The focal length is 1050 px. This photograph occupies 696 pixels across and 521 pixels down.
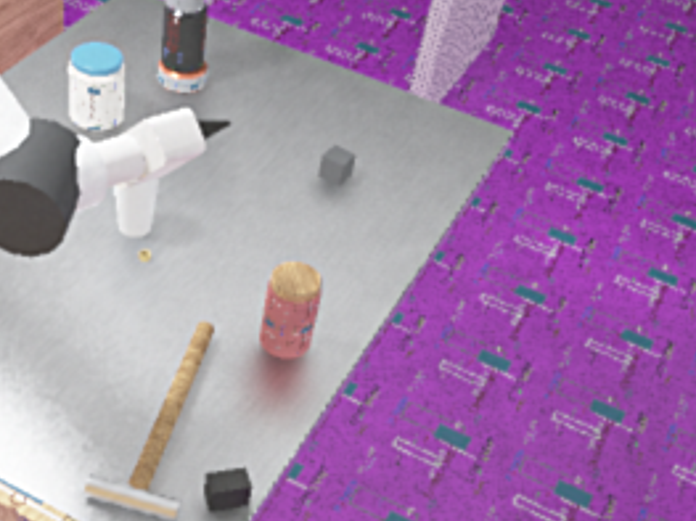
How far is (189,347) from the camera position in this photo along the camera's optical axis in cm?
134.5

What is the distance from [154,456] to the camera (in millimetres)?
1203

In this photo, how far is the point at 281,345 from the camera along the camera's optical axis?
136.8 cm

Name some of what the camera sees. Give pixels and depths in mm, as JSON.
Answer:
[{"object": "jar", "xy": [289, 310], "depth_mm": 1326}]

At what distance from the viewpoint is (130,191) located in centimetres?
145.7

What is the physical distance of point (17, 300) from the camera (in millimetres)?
1385

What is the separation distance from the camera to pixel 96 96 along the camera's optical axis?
64.95 inches

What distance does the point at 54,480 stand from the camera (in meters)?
1.18

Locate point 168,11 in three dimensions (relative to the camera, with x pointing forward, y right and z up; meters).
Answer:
(1.735, -0.297, 0.406)

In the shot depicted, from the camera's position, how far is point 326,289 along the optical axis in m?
1.51

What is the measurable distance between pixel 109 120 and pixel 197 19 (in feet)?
0.72

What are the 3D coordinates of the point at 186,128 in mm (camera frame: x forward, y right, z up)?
(1179, -182, 148)
